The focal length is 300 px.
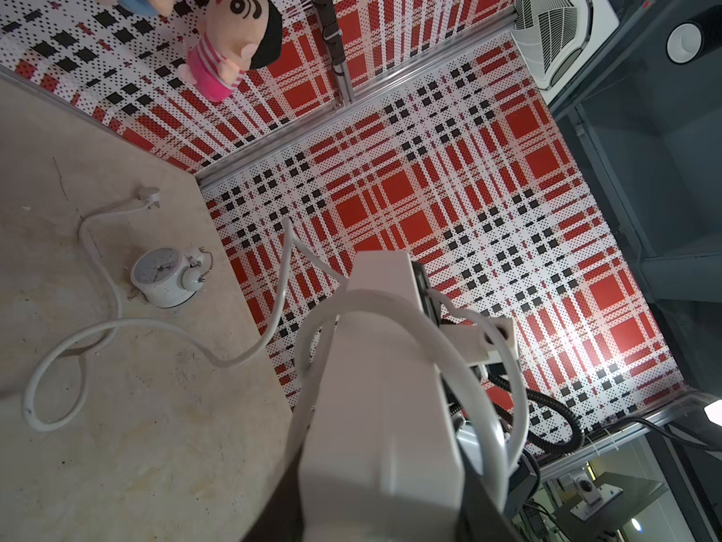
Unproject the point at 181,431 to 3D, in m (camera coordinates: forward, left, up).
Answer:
(0.456, 0.258, -0.216)

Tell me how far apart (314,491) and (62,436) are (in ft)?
1.33

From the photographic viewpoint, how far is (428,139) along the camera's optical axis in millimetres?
825

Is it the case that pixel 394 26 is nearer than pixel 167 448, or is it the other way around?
pixel 167 448

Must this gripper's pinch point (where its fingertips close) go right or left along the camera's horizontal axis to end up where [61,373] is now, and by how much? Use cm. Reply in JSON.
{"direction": "left", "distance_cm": 32.7}

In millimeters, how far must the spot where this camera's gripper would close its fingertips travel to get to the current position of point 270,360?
740

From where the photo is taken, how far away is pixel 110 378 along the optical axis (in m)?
0.39

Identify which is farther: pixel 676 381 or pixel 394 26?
pixel 676 381

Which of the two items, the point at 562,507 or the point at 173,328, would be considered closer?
the point at 173,328

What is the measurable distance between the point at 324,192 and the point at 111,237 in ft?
1.60

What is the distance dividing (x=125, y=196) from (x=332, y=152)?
1.601 feet

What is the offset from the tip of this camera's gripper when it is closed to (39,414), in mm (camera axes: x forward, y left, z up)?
(220, 317, -81)

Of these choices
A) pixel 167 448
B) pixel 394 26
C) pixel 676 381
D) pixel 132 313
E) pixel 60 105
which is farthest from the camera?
pixel 676 381

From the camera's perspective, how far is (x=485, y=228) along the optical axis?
2.622ft

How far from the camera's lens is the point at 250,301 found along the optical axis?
871mm

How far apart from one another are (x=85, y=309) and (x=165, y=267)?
0.10 metres

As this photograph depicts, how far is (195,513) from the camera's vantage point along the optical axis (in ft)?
1.39

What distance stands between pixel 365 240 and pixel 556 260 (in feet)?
1.67

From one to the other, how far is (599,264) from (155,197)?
3.372 ft

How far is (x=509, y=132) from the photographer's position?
800 mm

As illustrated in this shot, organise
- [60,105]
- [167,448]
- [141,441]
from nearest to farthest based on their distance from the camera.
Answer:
[141,441] < [167,448] < [60,105]

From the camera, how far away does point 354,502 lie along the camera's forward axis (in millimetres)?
64

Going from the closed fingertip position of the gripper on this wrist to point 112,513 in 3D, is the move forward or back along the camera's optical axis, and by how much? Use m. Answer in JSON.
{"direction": "forward", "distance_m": 0.240}

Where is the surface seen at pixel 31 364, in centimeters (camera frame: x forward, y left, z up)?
(32.8, 33.1, -8.8)

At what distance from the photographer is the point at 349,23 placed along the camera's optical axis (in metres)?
0.62

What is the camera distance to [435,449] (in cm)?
6.5

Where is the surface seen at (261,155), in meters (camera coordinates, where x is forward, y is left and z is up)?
(0.867, 0.274, 0.303)
